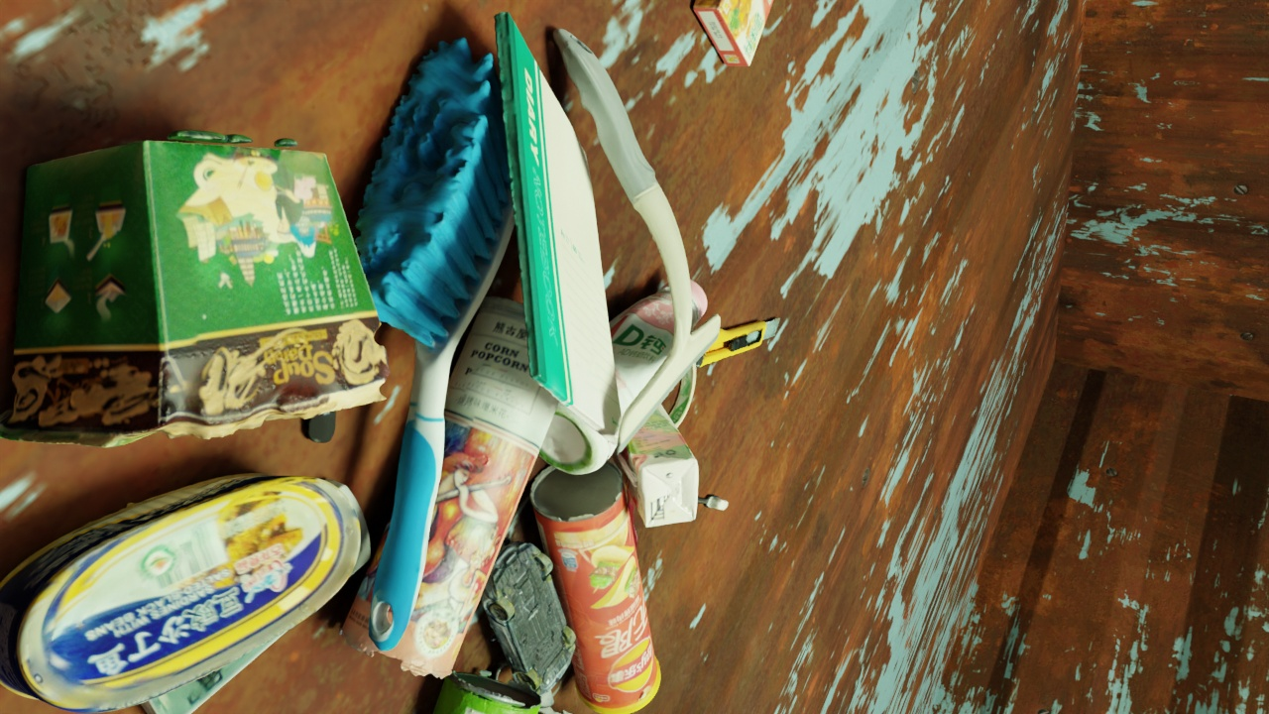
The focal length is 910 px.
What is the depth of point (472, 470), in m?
0.510
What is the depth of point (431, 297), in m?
0.454
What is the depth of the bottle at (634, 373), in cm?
68.1
